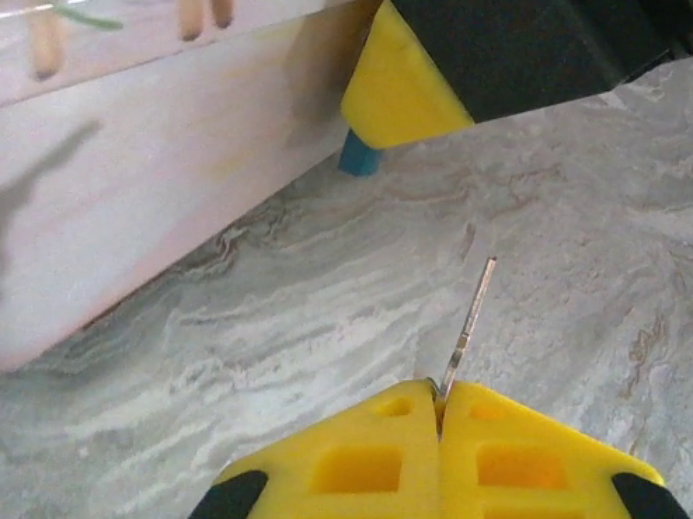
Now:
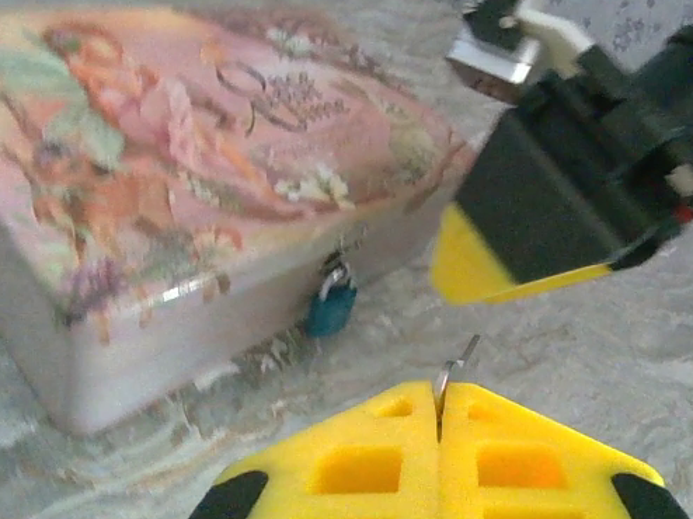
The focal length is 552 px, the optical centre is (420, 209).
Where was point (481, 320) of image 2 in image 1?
[471, 151]
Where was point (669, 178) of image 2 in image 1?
moved
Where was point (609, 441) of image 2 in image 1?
[597, 289]
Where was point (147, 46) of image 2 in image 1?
out of view
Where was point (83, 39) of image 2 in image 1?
out of view
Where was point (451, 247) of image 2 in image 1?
moved
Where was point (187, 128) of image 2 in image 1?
out of view
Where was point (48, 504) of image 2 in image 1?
out of view
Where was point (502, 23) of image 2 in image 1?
moved
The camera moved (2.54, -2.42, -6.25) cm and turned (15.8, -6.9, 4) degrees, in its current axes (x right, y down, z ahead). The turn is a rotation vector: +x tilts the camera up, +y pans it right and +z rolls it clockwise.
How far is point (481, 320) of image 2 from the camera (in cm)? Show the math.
Match in image 1: (471, 151)
Lens distortion: small
Corrected for the turn = (471, 151) rotated by (-15.8, 6.9, -4) degrees = (541, 299)
Shift in x = 541 − 481 = 60 px
Pixels from centre = 541 − 420 = 121 px
Depth = (focal length × move right − pixels from centre × move ahead) / shift = (552 × 2.54 − 121 × (-6.25)) / 60 = (1402.08 − (-756.25)) / 60 = 2158.33 / 60 = 36.0 cm
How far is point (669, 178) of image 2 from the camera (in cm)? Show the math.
Match in image 1: it moved, so can't triangulate
Depth by eye ≈ 16.2 cm
